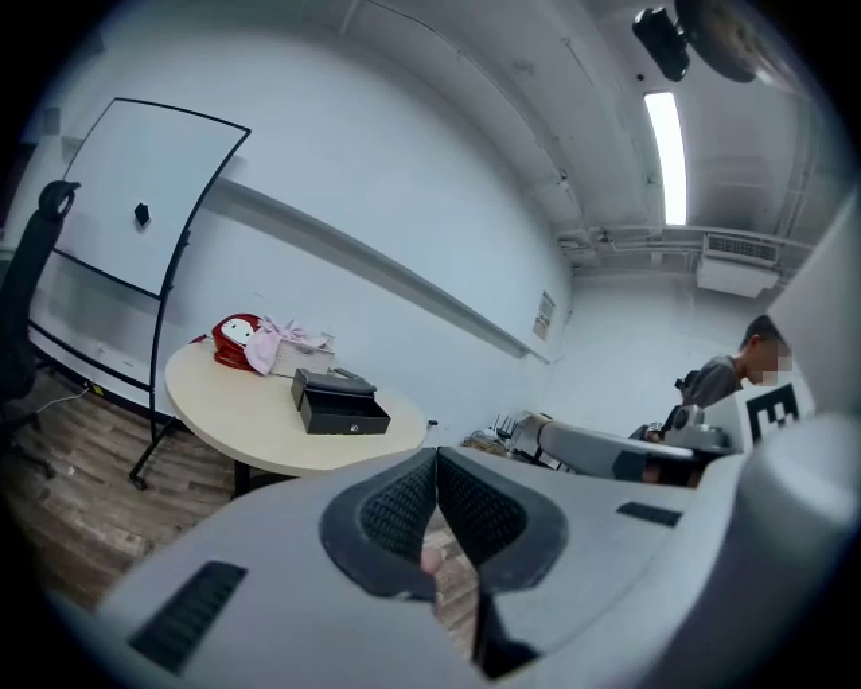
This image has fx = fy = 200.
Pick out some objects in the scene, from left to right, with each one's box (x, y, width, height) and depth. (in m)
1. pink cloth: [245, 316, 83, 59]; 0.563 m
2. white storage box: [270, 334, 64, 44]; 0.647 m
3. black box: [291, 369, 99, 66]; 0.547 m

